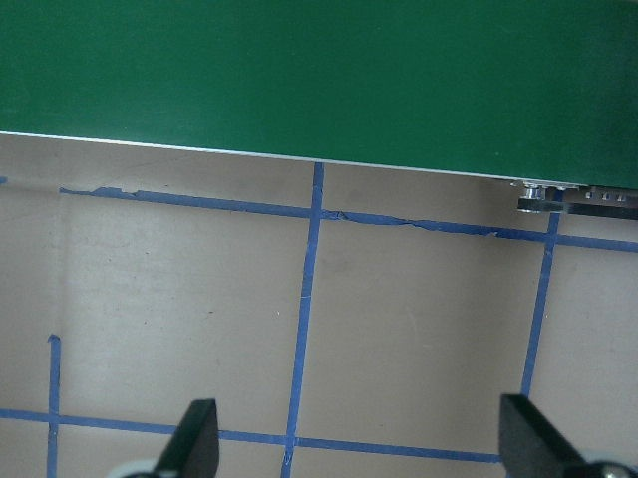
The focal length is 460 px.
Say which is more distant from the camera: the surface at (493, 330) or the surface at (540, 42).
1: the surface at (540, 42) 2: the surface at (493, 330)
2
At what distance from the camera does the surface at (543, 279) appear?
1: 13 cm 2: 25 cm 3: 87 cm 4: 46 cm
4
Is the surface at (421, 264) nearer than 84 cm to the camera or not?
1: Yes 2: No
1
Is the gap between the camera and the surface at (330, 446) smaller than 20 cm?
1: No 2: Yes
1
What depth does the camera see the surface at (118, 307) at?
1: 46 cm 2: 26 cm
1
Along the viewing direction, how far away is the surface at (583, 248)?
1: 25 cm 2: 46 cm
2
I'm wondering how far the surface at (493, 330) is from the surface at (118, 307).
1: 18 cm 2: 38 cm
2
